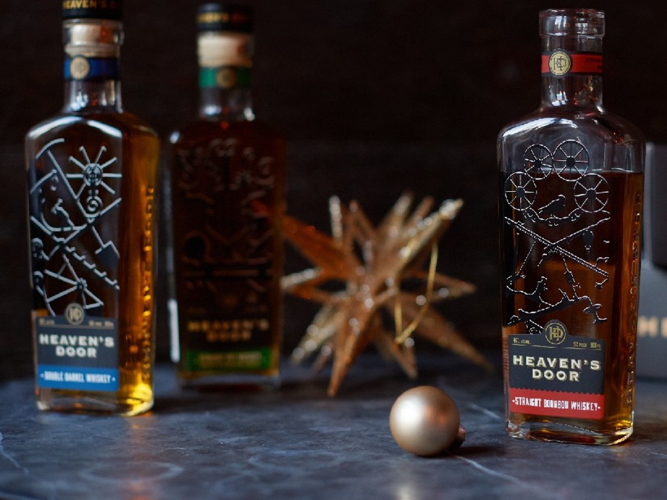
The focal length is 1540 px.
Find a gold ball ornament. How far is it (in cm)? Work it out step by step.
Pixel: (425, 422)
Endpoints: (394, 402), (461, 444)
Span in the image = sqrt((461 - 394)**2 + (444 - 402)**2) = 79 px
Physical span ~ 4.0 cm
Depth = focal length * physical span / span in the image = 1540 * 4.0 / 79 = 78.0 cm
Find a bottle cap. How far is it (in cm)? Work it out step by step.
Pixel: (92, 4)
Endpoints: (61, 3), (122, 5)
Span in the image = sqrt((122 - 61)**2 + (5 - 3)**2) = 61 px
Physical span ~ 3.4 cm
Depth = focal length * physical span / span in the image = 1540 * 3.4 / 61 = 85.8 cm
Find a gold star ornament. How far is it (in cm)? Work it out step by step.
Pixel: (375, 286)
Endpoints: (316, 367), (445, 201)
Span in the image = sqrt((445 - 316)**2 + (367 - 201)**2) = 210 px
Physical span ~ 13.6 cm
Depth = focal length * physical span / span in the image = 1540 * 13.6 / 210 = 99.7 cm
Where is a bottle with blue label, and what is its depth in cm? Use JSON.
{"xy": [93, 227], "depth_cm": 89.3}
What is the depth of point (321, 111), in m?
1.114
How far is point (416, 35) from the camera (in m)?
1.112
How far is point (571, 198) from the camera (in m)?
0.822
